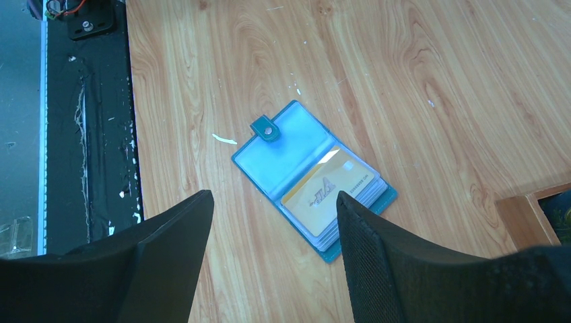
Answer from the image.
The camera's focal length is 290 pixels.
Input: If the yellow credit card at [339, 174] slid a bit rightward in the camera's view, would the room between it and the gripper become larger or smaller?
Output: larger
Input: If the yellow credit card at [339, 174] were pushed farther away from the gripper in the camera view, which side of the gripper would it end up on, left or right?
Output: right
